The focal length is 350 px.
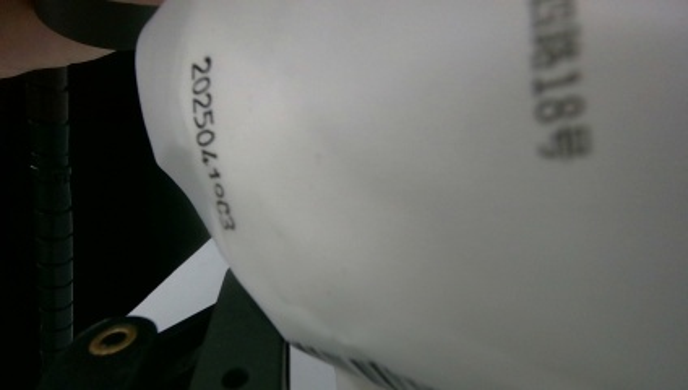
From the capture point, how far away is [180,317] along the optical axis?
293mm

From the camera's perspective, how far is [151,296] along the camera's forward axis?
34.6 cm

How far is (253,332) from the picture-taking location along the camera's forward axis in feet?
0.240

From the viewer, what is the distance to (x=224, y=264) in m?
0.320

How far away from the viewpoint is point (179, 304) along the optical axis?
309 mm

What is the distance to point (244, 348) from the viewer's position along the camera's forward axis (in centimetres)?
6.9
